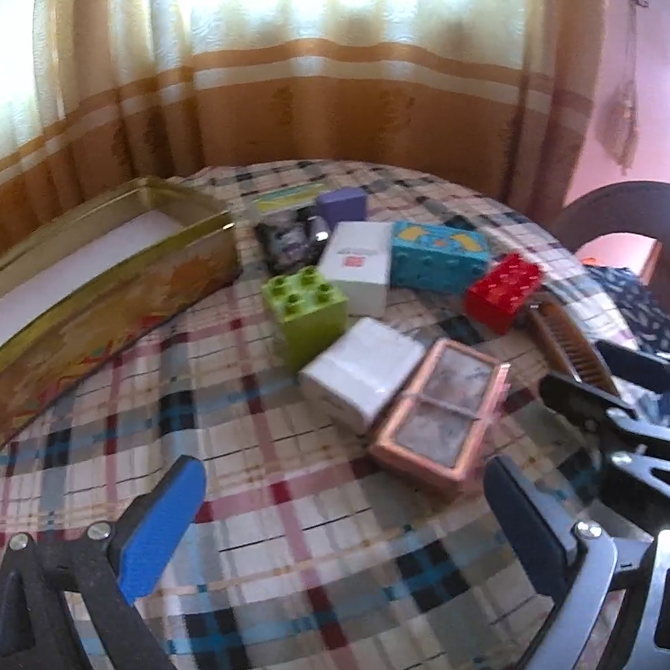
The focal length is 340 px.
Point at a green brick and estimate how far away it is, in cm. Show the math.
Pixel: (309, 310)
Edges: (276, 327), (346, 302)
Size in pixels = sqrt((346 - 276)^2 + (327 - 302)^2) = 74 px
True size: about 3.3 cm
Depth = focal length * true size / size in pixels = 340 * 3.3 / 74 = 15.2 cm
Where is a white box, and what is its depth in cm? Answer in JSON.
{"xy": [360, 372], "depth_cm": 14.5}
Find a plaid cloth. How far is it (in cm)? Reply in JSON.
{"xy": [318, 576], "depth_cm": 10.4}
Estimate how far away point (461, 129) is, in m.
0.445
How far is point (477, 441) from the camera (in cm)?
12.6
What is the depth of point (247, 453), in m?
0.140
